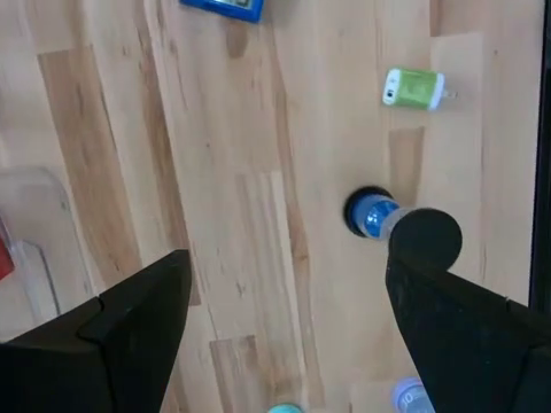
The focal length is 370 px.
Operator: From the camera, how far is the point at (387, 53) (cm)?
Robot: 30.4 cm
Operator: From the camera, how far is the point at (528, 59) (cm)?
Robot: 31.8 cm
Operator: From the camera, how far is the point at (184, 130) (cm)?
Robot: 29.9 cm
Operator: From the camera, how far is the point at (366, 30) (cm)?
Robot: 29.8 cm
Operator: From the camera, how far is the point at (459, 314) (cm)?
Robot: 7.6 cm
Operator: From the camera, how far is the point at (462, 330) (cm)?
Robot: 7.6 cm
